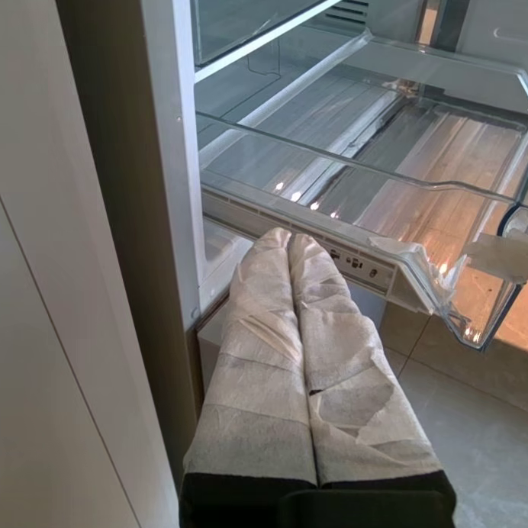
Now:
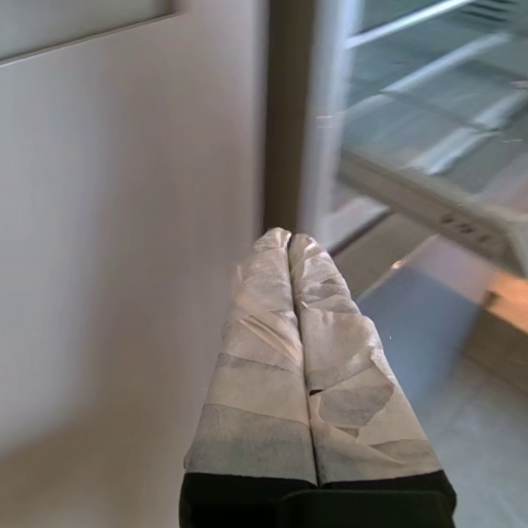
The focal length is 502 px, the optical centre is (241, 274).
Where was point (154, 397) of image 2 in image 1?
[38, 508]
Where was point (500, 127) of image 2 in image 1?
[376, 132]
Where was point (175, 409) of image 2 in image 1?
[69, 509]
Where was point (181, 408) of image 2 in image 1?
[77, 505]
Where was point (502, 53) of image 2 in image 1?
[366, 55]
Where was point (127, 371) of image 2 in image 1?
out of view
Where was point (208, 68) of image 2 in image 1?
[9, 139]
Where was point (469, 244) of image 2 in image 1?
[362, 279]
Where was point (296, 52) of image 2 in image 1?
[128, 99]
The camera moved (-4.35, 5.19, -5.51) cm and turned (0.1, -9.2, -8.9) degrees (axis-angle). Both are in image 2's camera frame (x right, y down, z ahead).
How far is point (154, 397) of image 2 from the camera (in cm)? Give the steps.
In image 1: (38, 508)
Lens distortion: small
Corrected for the turn = (38, 508) rotated by (-0.1, 9.2, 8.9) degrees = (95, 470)
Shift in y = 470 − 397 = 73 px
Pixels from centre = 470 − 274 = 196 px
Depth = (focal length × move down − pixels from centre × move ahead) / shift = (502 × 5.19 − 196 × (-5.51)) / 73 = (2605.38 − (-1079.96)) / 73 = 3685.34 / 73 = 50.5 cm
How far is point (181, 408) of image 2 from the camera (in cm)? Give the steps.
In image 1: (77, 505)
Lens distortion: small
Corrected for the turn = (77, 505) rotated by (-0.1, 9.2, 8.9) degrees = (130, 475)
Shift in y = 475 − 408 = 67 px
Pixels from centre = 475 − 274 = 201 px
Depth = (focal length × move down − pixels from centre × move ahead) / shift = (502 × 5.19 − 201 × (-5.51)) / 67 = (2605.38 − (-1107.51)) / 67 = 3712.89 / 67 = 55.4 cm
